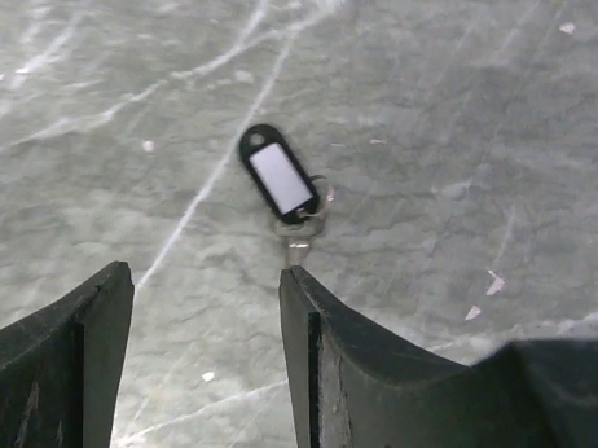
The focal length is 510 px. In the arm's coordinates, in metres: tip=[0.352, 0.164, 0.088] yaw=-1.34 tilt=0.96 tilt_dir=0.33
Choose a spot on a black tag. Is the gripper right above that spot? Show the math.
Black tag: at (272, 165)
Spot straight below the gripper: (243, 262)
Error right in the picture ≈ 0.013 m
Error up in the picture ≈ 0.043 m
Picture right, in the arm's axes = (cos(yaw), sin(yaw)) = (cos(-1.34), sin(-1.34)) = (0.229, -0.973)
Picture up, in the arm's axes = (-sin(yaw), cos(yaw)) = (0.973, 0.229)
Move = error right · picture right + error up · picture up = 0.013 · (0.229, -0.973) + 0.043 · (0.973, 0.229) = (0.045, -0.003) m
Target = tip + move = (0.352, 0.164) + (0.045, -0.003) = (0.397, 0.161) m
Distance to move = √(0.045² + (-0.003)²) = 0.045 m
Lined up (within 0.02 m)? 0.045 ≥ 0.02, so no
